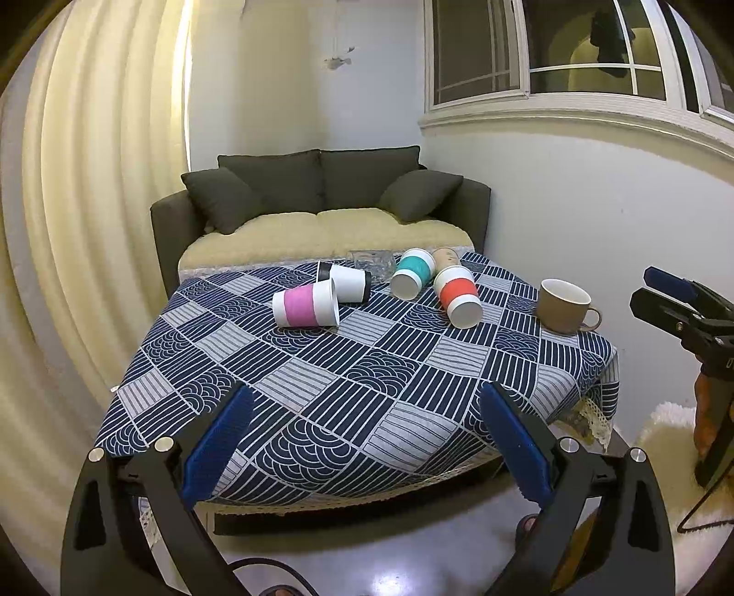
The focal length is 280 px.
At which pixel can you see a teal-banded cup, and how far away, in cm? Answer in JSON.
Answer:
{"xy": [413, 273], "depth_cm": 48.4}

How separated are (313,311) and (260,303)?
0.506 feet

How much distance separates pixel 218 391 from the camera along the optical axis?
0.966 ft

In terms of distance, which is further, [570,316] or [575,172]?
[575,172]

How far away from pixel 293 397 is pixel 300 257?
0.71 m

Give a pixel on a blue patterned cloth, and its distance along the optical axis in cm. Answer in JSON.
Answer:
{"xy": [357, 389], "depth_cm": 31.1}

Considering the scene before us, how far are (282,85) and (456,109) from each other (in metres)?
0.93

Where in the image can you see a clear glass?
(371,264)

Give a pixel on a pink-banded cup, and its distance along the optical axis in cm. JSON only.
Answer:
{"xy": [304, 310], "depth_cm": 39.1}

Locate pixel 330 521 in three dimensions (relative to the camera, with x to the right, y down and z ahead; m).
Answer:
(-0.082, 0.470, 0.489)

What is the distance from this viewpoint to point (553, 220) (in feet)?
2.48

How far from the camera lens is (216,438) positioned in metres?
0.08

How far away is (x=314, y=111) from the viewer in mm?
1265

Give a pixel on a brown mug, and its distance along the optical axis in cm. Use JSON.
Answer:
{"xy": [566, 306], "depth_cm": 37.2}

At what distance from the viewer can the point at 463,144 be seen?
1131 mm

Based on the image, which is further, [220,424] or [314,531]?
[314,531]

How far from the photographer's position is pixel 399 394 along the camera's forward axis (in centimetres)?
30.5

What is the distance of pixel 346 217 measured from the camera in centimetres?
121.9

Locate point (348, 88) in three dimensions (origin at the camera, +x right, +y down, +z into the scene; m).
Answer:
(-0.112, -1.225, 1.234)

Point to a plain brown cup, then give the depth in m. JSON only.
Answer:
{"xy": [445, 257], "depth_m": 0.541}

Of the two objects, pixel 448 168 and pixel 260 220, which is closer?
pixel 260 220

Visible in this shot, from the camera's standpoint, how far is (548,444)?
0.07 m

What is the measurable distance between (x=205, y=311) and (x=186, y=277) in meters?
0.53
